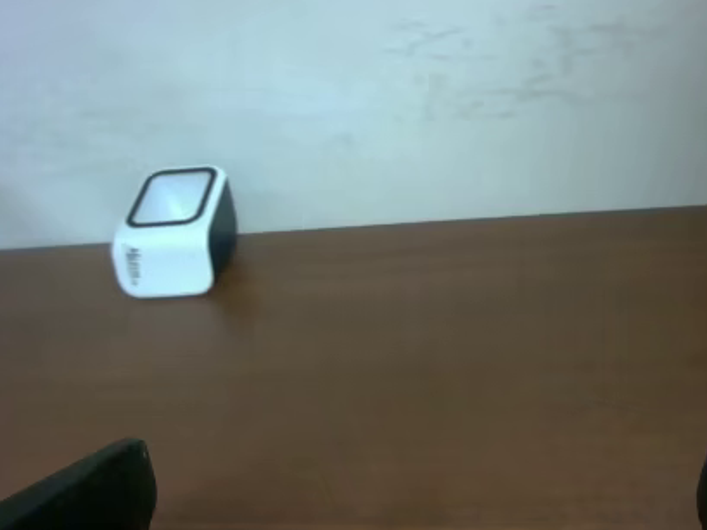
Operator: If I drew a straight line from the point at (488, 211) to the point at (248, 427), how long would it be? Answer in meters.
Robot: Approximately 0.378 m.
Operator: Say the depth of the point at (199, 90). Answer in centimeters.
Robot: Approximately 60.7 cm.
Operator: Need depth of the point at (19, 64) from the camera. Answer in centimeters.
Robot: Approximately 61.6 cm.
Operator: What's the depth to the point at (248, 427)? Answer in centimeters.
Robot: Approximately 37.5 cm.
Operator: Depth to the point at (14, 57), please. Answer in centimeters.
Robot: Approximately 61.4 cm.
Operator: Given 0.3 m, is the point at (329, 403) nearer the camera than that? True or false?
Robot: False.
